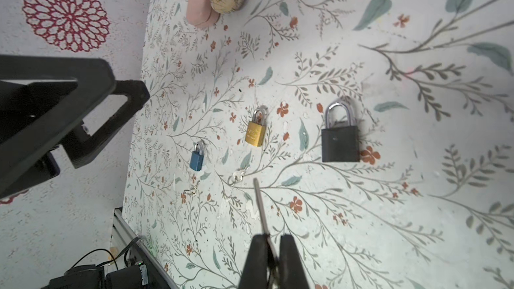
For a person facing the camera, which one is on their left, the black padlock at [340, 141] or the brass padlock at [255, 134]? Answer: the black padlock
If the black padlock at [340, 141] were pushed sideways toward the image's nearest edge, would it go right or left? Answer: right
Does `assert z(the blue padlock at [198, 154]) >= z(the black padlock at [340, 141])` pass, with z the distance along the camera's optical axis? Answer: yes
